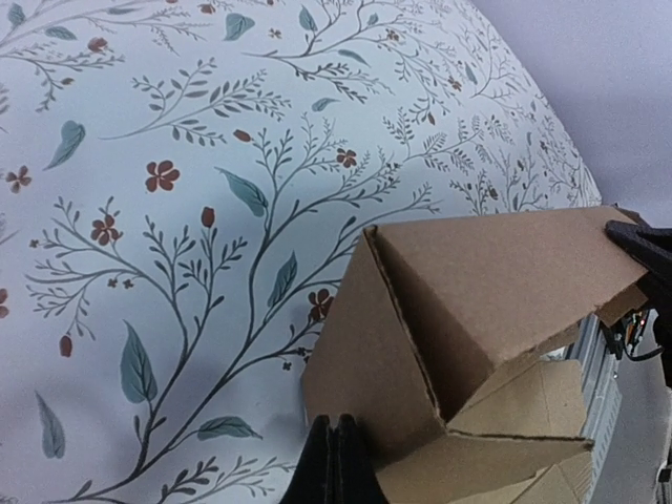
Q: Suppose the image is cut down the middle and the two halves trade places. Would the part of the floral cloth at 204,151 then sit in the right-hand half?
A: yes
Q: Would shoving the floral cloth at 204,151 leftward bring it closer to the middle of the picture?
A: no
